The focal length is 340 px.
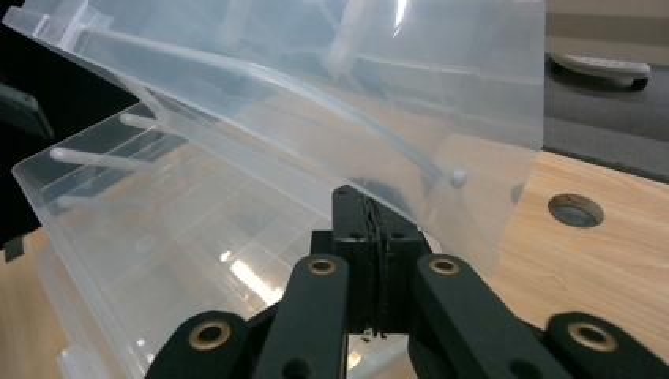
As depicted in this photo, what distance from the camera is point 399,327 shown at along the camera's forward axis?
0.279 ft

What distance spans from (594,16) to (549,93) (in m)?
0.53

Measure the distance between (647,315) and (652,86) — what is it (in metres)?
1.71

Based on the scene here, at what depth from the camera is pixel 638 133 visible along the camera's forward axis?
1263mm

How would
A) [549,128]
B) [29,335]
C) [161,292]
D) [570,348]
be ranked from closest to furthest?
1. [570,348]
2. [161,292]
3. [29,335]
4. [549,128]

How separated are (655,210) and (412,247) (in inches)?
15.44

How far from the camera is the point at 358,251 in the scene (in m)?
0.08

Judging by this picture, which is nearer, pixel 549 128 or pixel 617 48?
pixel 617 48

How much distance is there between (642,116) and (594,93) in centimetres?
21.4

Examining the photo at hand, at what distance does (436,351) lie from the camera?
6.8 cm

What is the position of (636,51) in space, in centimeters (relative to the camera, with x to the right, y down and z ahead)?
(91.8, -42.1, 103.0)

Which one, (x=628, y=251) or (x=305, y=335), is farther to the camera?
(x=628, y=251)

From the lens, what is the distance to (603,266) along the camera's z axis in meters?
0.30

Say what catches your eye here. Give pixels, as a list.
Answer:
- clear lid [332,87]

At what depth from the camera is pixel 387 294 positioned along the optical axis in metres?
0.08

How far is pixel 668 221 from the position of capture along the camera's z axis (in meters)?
0.32

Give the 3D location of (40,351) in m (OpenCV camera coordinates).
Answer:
(-0.289, 0.159, 0.336)

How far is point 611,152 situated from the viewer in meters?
1.22
